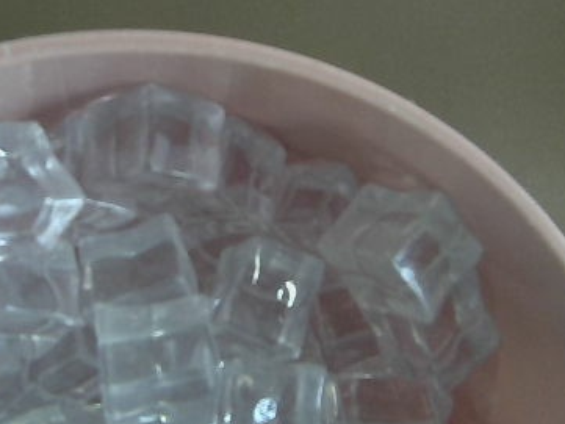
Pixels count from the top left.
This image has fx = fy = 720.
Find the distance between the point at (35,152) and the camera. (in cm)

The point at (35,152) sits about 17.1 cm away.

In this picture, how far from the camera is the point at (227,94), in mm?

The point at (227,94) sits about 192 mm away.

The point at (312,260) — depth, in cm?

It's roughly 19.1 cm from the lens.

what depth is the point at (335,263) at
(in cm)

Maybe 19.6 cm.

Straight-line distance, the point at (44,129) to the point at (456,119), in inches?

Around 5.3 in.

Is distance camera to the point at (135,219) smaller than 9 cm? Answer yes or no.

No

